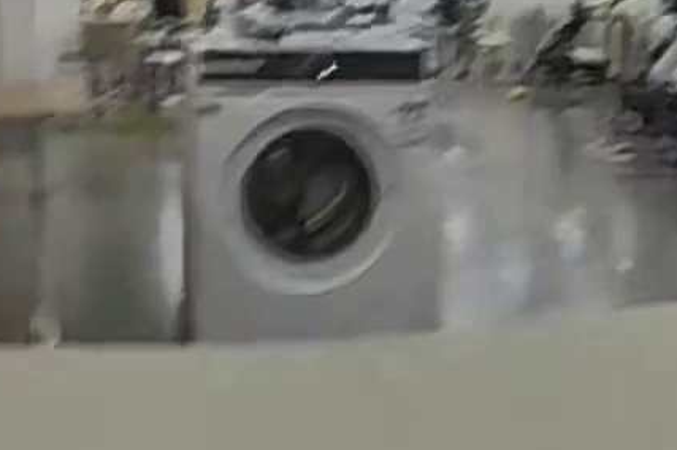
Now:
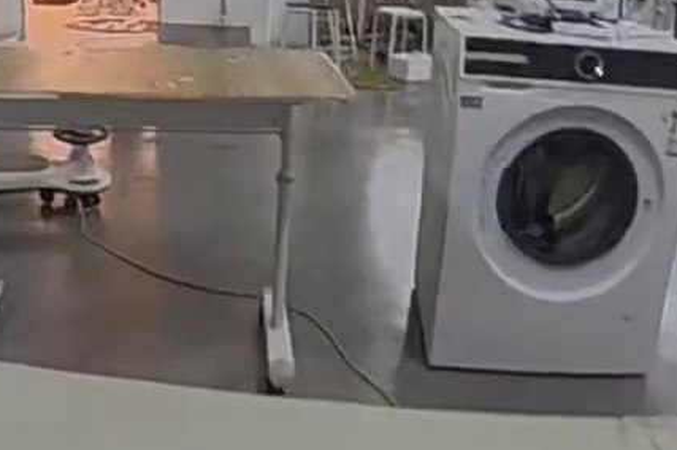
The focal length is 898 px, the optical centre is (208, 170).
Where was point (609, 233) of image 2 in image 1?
[355, 227]
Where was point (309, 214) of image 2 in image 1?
[87, 251]
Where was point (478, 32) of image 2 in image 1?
[214, 46]
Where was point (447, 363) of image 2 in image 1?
hidden
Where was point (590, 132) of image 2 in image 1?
[325, 130]
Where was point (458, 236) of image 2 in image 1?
[208, 239]
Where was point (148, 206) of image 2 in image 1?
out of view
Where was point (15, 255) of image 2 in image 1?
out of view
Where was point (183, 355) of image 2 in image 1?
out of view
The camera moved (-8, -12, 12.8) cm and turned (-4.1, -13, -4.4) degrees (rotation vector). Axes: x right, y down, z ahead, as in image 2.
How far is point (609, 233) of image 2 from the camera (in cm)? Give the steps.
Match in image 1: (355, 227)
Lens distortion: too large to triangulate
Estimated depth ~ 208.0 cm
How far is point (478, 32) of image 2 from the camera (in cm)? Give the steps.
Match in image 1: (214, 46)
Lens distortion: too large to triangulate
Estimated depth ~ 195.1 cm
